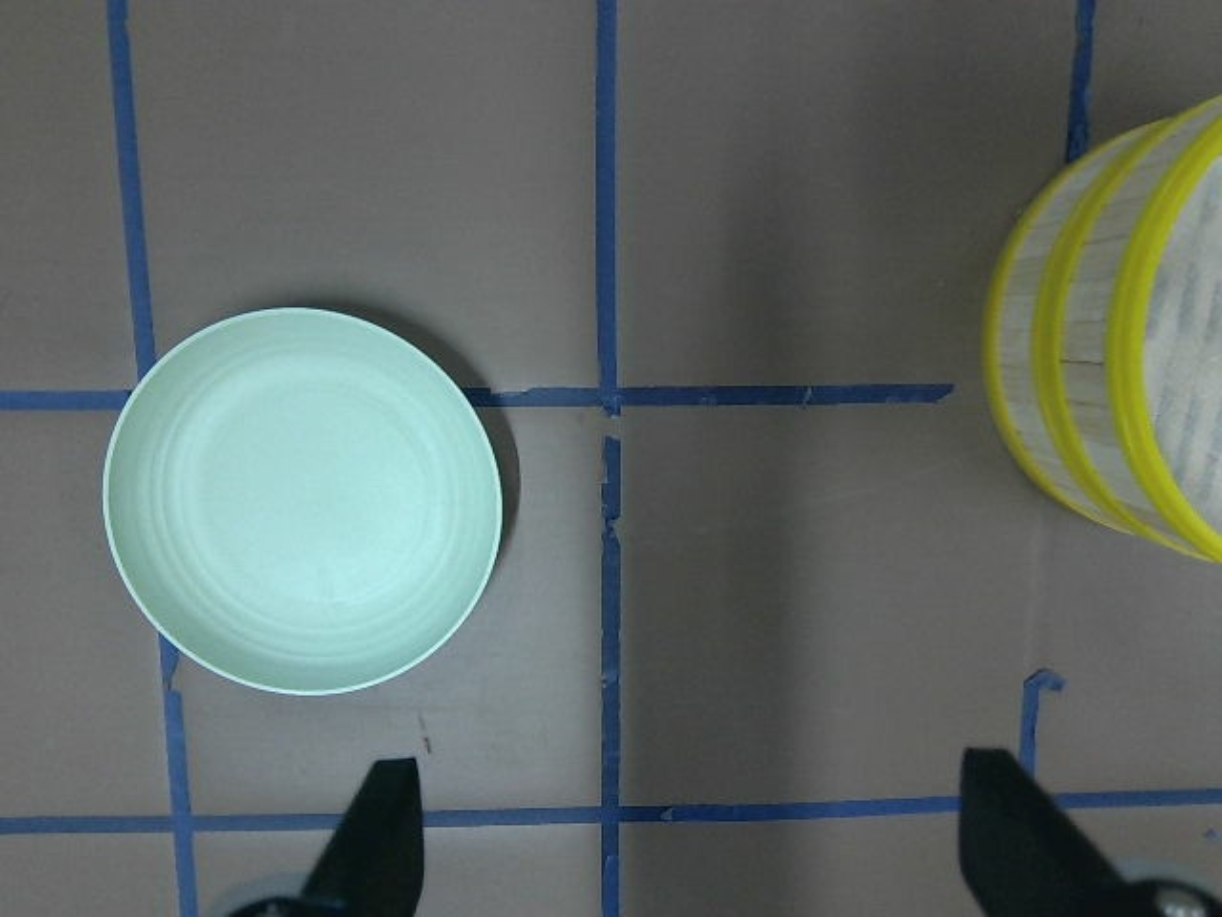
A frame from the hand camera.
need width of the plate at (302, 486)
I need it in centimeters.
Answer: 19.8 centimetres
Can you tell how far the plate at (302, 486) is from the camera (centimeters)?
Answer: 46.9 centimetres
